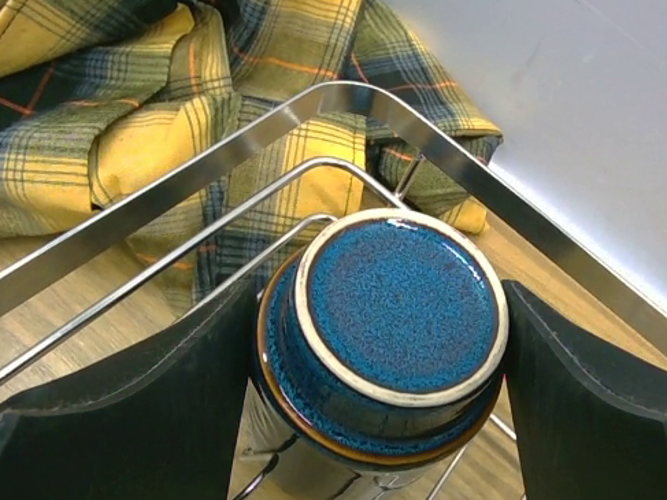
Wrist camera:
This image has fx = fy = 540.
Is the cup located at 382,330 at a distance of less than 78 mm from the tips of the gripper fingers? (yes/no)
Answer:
Yes
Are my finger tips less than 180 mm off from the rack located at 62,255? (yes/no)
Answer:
Yes
